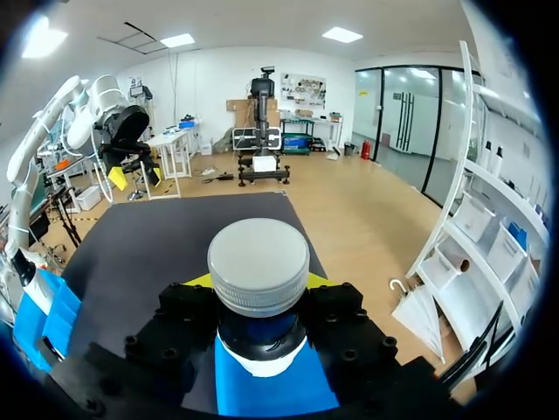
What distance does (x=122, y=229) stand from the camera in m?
0.420

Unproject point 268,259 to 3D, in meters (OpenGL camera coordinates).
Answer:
(0.000, -0.019, -0.064)

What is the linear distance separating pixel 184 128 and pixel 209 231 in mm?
2809

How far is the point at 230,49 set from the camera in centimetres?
288.7

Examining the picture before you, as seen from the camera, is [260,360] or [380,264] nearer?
[260,360]

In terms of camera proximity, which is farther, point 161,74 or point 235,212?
point 161,74

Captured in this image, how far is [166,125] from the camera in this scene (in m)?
3.488

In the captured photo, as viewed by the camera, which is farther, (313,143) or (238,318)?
(313,143)

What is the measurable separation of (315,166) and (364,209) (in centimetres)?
142.2

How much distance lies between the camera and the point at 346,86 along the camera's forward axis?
3683 mm

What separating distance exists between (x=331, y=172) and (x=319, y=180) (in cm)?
44.5

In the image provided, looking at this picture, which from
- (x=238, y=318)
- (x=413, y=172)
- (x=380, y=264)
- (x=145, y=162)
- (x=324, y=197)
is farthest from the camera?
(x=413, y=172)

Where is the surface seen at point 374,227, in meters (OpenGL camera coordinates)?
(1.087, -0.229, -1.692)

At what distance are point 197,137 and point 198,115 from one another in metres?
0.531

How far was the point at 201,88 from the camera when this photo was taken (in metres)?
3.253

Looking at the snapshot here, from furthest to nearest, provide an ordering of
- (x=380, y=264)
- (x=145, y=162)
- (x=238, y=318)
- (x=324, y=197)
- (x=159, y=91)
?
(x=159, y=91), (x=324, y=197), (x=380, y=264), (x=145, y=162), (x=238, y=318)

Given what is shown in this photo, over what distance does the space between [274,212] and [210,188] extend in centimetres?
203.6

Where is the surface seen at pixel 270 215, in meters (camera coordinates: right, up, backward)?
(0.002, -0.030, -0.517)

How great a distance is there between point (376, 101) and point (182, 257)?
4.608 meters

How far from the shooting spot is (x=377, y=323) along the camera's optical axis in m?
0.830

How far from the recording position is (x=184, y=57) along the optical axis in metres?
2.770

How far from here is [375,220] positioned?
1794mm

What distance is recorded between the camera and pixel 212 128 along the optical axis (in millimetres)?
3739
